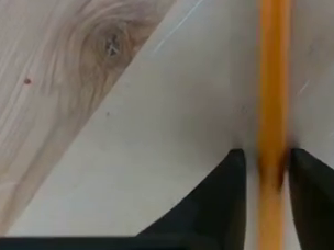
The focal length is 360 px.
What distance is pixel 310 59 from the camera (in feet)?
0.294

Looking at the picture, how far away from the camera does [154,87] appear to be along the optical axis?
0.329ft

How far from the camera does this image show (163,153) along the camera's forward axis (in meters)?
0.109

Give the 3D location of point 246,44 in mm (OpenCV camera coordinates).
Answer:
(21, -21, 91)

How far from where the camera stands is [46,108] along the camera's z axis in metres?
0.108

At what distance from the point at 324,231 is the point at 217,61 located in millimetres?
50

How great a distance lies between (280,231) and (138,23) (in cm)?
7.8

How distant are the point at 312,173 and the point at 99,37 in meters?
0.065

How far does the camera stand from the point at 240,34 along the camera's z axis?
90 millimetres

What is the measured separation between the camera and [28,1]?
0.313ft

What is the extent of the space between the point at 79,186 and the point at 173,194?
0.029 metres

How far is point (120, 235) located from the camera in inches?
4.93

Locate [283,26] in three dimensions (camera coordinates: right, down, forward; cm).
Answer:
(3.0, -2.5, 8.6)

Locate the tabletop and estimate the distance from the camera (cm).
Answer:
(76, 68), 10.1 cm

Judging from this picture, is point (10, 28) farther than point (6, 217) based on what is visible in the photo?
No

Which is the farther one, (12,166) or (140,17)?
(12,166)

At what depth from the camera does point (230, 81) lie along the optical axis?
0.096 m

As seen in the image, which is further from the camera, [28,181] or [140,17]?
[28,181]

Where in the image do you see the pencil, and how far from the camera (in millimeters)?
[275, 34], 87 millimeters
